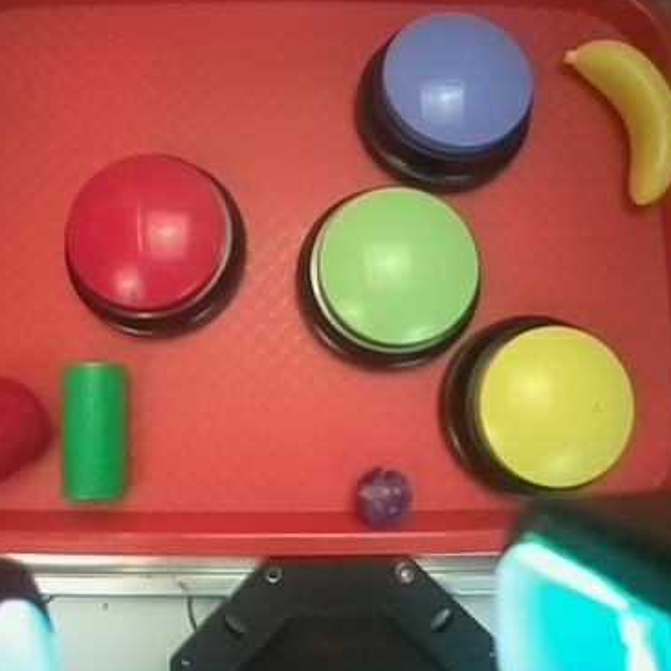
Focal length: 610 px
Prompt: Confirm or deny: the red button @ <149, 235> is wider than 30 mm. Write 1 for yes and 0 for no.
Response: 1

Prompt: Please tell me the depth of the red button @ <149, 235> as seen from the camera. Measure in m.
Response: 0.261 m from the camera.

